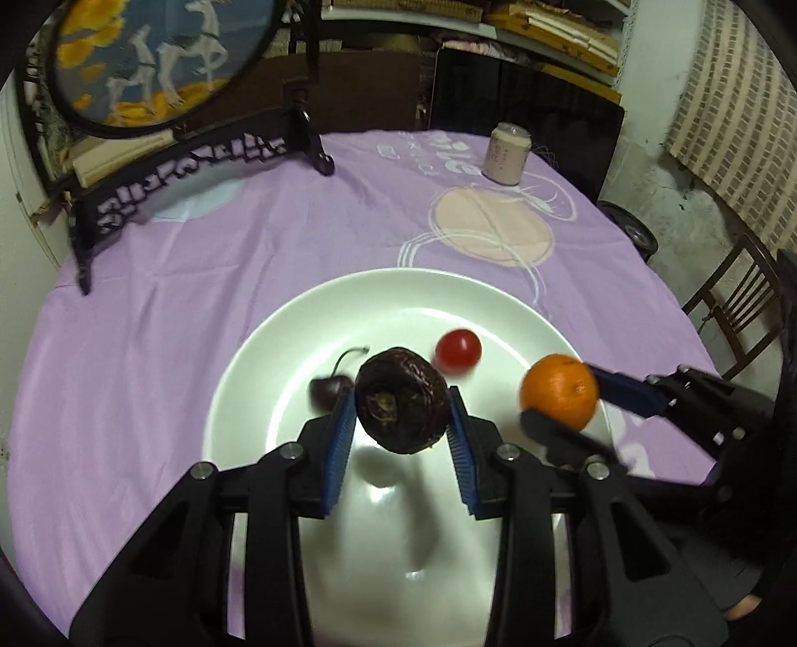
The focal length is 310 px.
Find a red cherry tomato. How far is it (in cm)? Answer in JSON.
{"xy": [458, 351], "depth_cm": 19.6}
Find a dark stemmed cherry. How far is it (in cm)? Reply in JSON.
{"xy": [325, 389], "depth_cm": 17.2}
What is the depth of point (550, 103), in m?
0.912
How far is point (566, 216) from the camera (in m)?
0.386
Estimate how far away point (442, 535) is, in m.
0.146
